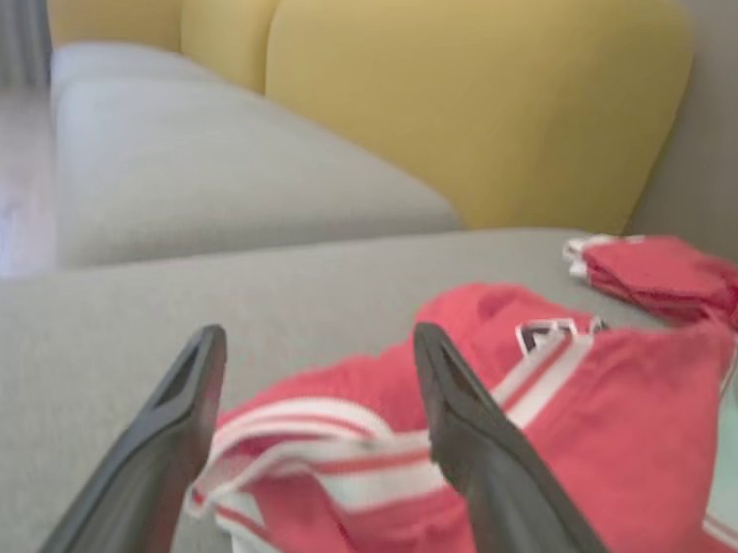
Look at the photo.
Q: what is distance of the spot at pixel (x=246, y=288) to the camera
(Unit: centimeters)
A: 33.6 centimeters
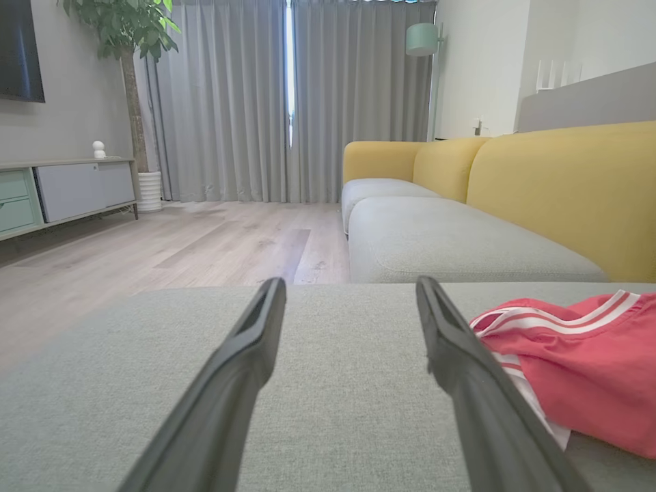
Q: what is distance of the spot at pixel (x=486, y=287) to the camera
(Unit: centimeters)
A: 50.9 centimeters
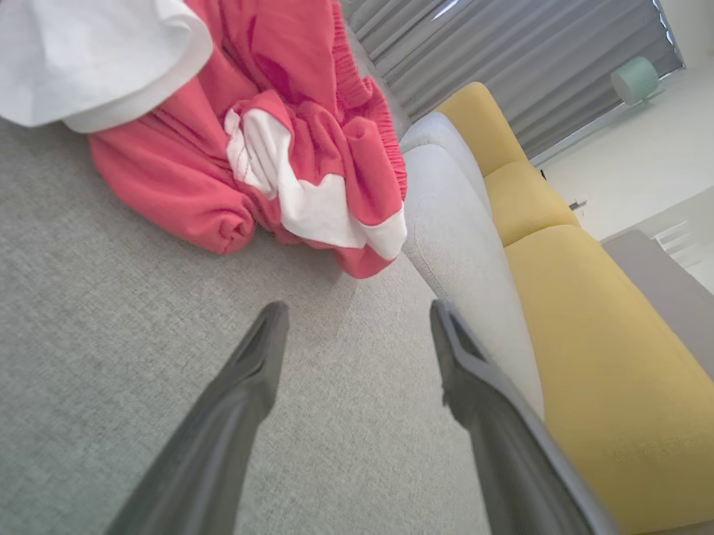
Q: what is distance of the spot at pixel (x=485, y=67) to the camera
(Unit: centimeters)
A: 324.1 centimeters
